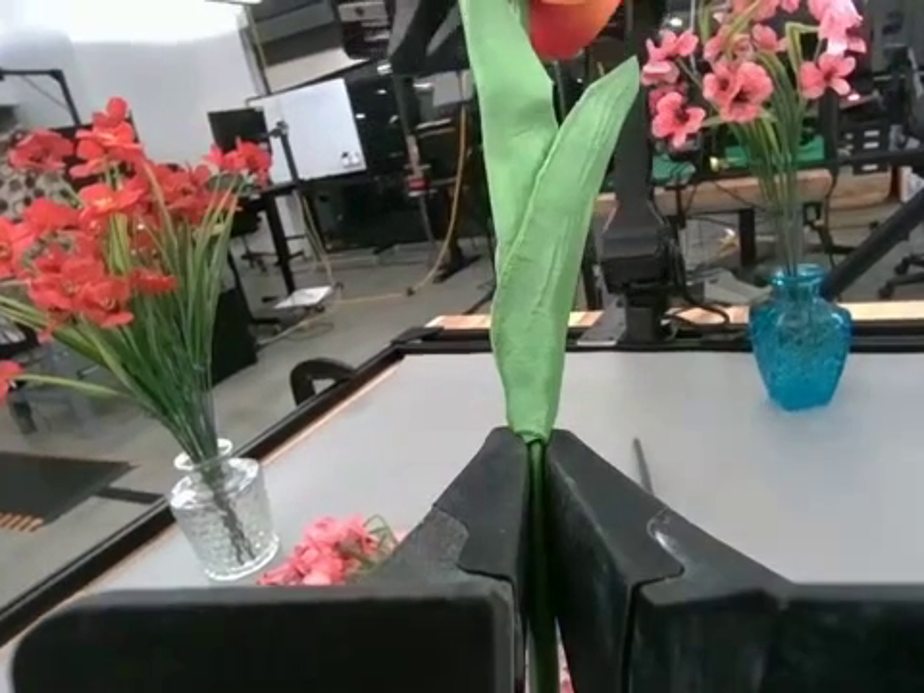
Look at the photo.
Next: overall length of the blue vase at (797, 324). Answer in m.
0.128 meters

